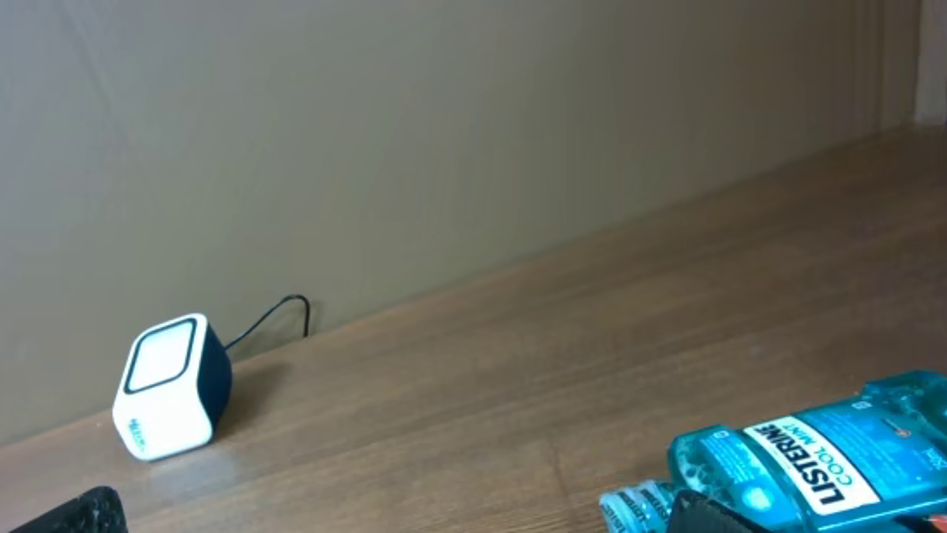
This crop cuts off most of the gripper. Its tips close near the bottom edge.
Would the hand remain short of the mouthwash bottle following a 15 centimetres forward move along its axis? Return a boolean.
false
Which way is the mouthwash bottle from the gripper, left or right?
right
